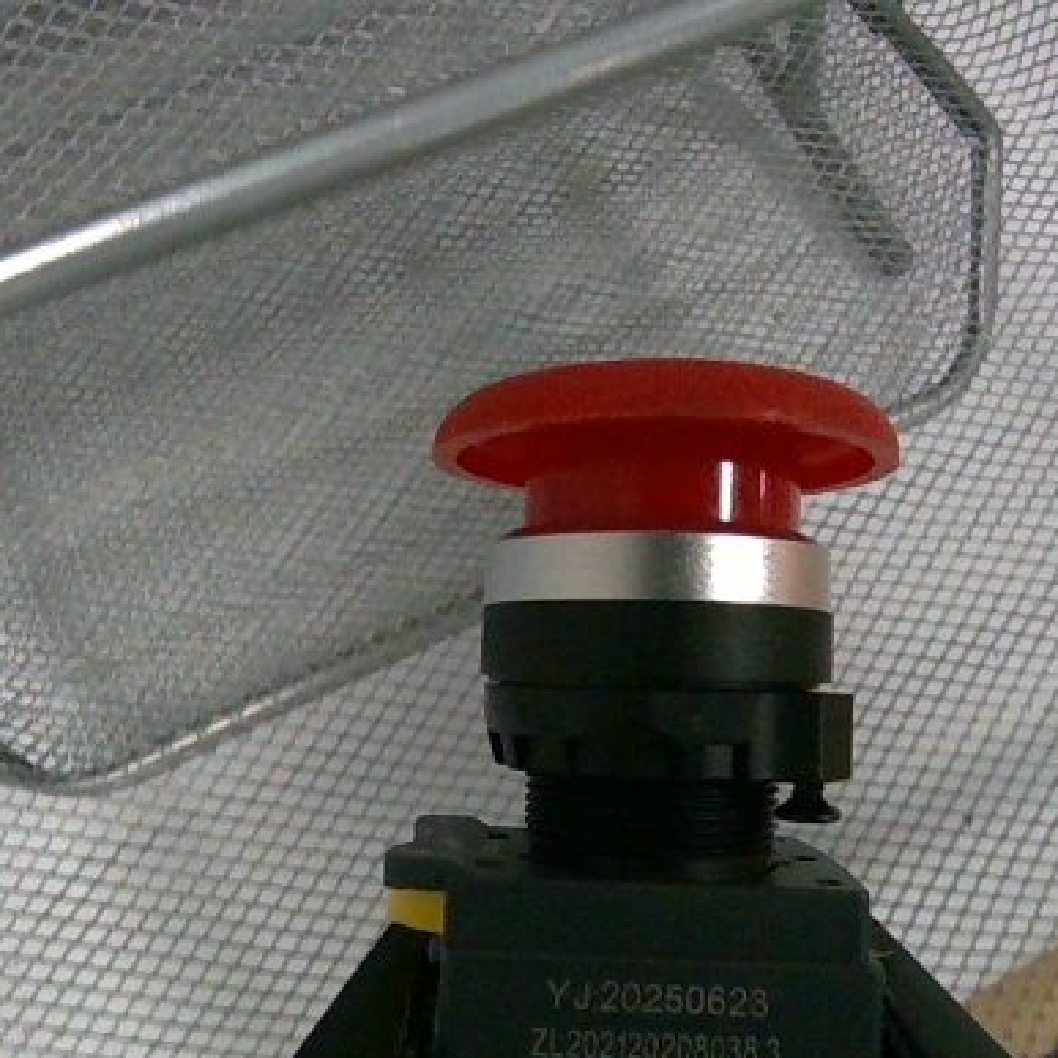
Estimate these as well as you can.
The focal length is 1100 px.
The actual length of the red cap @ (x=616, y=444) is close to 3.6 cm.
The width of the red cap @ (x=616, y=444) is 1.2 cm.
